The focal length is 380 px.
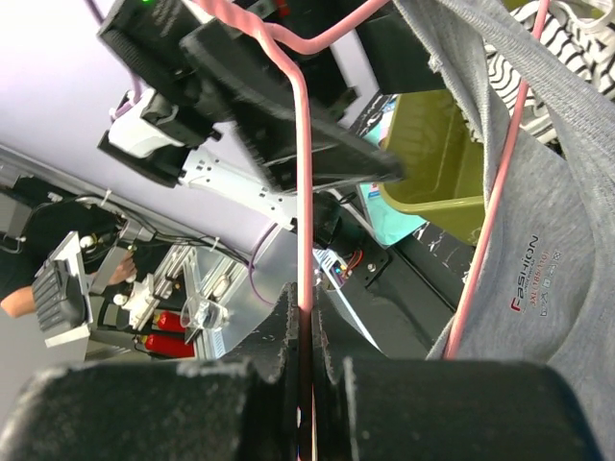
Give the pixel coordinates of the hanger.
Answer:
(303, 173)

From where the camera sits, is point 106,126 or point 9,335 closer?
point 106,126

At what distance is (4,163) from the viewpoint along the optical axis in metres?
0.693

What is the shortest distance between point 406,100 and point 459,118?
0.121 meters

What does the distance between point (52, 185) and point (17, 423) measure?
0.888 metres

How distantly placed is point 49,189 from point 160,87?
0.635 meters

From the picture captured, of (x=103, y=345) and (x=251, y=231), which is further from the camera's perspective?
(x=103, y=345)

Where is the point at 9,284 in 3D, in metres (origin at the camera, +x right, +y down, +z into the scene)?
(-0.940, 0.156, 1.156)

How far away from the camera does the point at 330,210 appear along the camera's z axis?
0.621 metres

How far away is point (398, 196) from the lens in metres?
0.467

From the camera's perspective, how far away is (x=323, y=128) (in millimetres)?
187

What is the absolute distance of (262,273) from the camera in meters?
0.932

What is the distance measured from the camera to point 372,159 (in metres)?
0.186

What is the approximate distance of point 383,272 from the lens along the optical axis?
0.632 meters

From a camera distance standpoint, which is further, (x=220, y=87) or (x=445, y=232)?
(x=445, y=232)

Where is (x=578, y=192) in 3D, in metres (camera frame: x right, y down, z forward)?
(0.124, -0.020, 0.173)

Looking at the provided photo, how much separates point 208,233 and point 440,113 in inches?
24.13

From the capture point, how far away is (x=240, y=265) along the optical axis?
1.016 m
